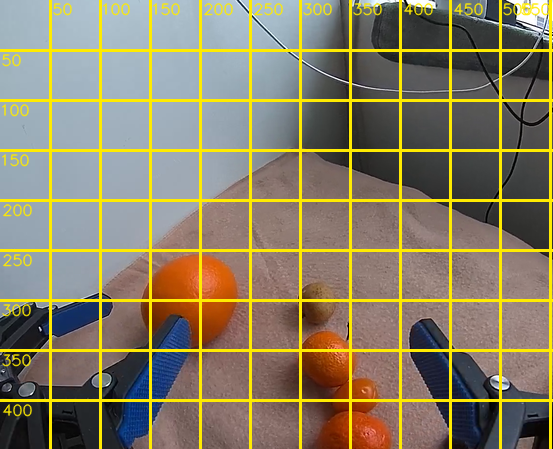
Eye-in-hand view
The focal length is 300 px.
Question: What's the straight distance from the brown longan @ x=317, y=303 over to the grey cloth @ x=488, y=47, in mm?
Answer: 350

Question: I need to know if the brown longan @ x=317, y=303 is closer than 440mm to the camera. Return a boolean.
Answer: true

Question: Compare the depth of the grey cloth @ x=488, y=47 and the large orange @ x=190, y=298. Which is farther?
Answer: grey cloth

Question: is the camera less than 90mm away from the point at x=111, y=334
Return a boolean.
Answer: false

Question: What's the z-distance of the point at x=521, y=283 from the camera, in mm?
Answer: 187

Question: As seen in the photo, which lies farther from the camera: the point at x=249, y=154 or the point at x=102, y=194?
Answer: point at x=249, y=154

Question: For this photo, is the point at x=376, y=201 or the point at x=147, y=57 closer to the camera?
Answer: point at x=147, y=57

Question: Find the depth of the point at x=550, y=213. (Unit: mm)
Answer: 272

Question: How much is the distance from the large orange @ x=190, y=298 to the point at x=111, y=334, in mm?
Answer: 107

